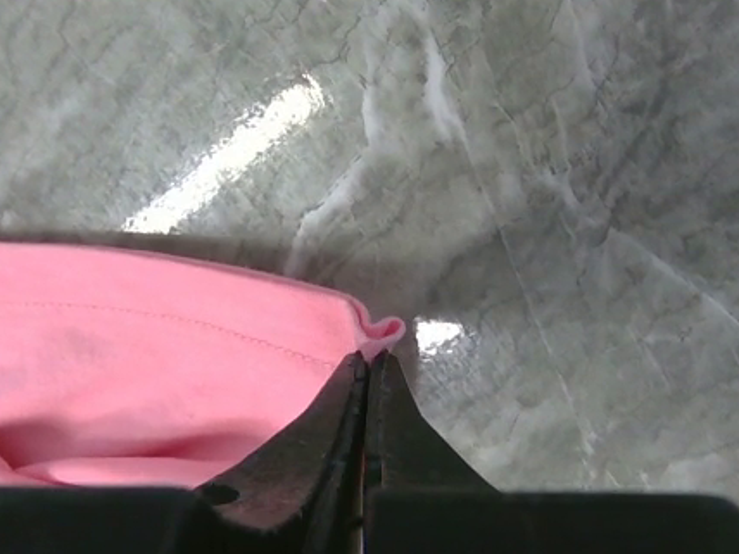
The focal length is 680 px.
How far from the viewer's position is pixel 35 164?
17.1cm

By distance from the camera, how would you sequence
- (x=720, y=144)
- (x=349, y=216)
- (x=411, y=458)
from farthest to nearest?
(x=349, y=216), (x=720, y=144), (x=411, y=458)

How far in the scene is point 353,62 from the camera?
14.6cm

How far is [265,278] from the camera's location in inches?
6.45

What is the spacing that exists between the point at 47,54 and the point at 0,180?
0.036 m

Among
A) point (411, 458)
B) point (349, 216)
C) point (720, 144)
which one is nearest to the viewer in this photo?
point (411, 458)

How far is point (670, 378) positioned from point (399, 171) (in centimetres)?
8.1

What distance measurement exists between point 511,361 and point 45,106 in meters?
0.128

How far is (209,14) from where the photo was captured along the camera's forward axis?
0.148 meters

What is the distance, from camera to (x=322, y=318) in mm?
164

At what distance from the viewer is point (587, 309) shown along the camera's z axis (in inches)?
6.13

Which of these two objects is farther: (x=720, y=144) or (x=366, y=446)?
(x=720, y=144)

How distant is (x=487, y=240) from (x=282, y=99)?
0.184 feet

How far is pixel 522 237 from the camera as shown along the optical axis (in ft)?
0.500

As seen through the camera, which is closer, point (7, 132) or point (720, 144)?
point (720, 144)

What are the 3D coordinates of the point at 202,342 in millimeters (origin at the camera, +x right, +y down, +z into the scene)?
(-42, 17, 173)

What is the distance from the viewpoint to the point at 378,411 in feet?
0.352

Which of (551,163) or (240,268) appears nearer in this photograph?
(551,163)

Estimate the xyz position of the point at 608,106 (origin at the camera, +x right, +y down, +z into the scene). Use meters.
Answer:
(0.050, -0.035, 0.139)

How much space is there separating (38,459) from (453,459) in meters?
0.154

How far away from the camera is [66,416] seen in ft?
0.621

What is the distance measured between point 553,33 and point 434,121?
0.098 feet

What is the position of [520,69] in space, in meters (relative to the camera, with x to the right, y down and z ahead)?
(0.031, -0.043, 0.140)
